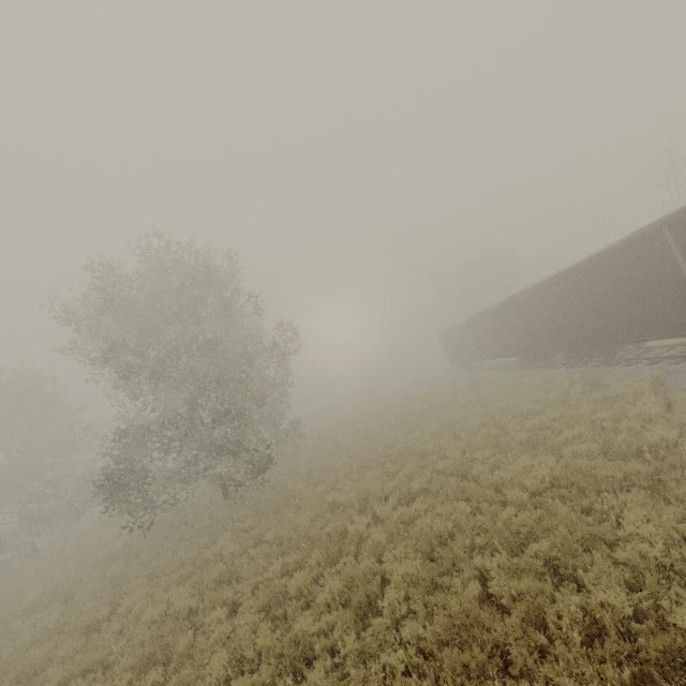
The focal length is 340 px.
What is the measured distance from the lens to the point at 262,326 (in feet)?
93.8

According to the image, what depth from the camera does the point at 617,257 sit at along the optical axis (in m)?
12.5

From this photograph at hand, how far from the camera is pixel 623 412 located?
1014cm

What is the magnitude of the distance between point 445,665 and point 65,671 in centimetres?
937

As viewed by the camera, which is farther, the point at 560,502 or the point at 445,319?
the point at 445,319

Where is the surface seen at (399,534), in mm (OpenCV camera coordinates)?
(1496, 5086, 9117)

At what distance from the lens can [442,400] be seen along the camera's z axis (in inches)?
1040

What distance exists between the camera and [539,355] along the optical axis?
21.1 metres

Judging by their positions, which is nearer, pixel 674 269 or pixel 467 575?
pixel 467 575

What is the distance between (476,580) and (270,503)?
10.7 m

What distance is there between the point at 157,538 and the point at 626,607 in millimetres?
19667

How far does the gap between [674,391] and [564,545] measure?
25.0ft

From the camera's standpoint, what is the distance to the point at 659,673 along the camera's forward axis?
3928mm

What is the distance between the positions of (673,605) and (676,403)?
7775mm

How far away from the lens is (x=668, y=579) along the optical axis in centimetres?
478

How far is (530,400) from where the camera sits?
55.5ft

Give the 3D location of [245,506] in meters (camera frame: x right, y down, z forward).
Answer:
(-4.94, 8.32, 17.47)

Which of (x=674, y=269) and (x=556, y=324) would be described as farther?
(x=556, y=324)

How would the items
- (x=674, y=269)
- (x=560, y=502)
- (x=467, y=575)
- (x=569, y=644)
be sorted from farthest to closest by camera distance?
(x=674, y=269), (x=560, y=502), (x=467, y=575), (x=569, y=644)

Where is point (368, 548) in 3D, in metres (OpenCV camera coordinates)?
(0.62, 5.06, 8.46)

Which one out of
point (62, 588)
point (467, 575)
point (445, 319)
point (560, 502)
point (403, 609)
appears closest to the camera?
point (403, 609)

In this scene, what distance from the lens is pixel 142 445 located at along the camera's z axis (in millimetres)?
19969
